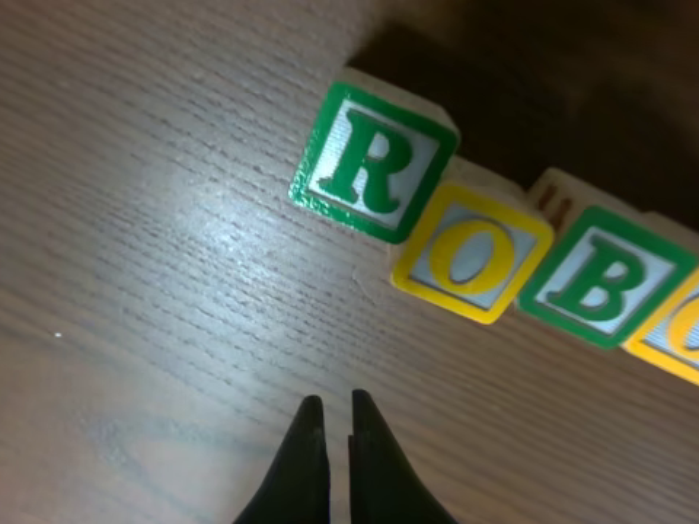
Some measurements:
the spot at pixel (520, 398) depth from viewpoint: 168 mm.
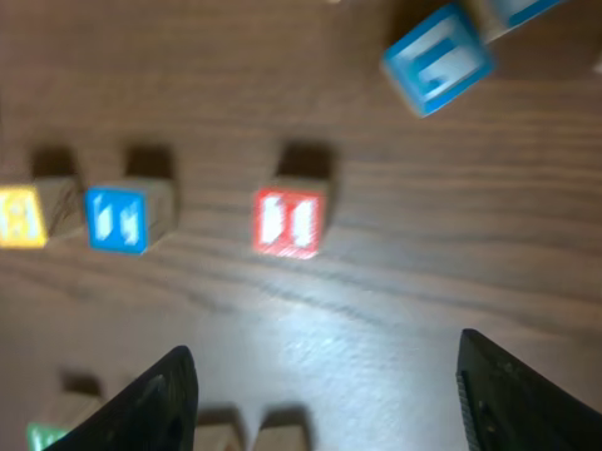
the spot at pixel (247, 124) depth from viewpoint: 203 mm.
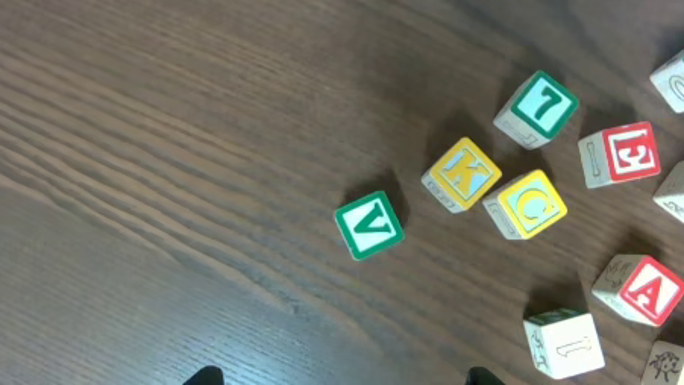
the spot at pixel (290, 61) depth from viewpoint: 311 mm.
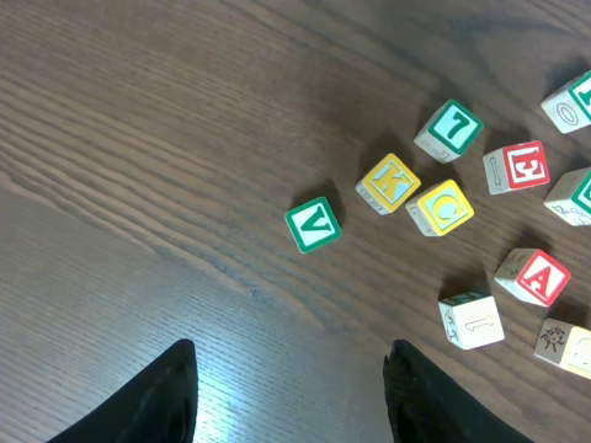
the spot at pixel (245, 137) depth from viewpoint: 303 mm.
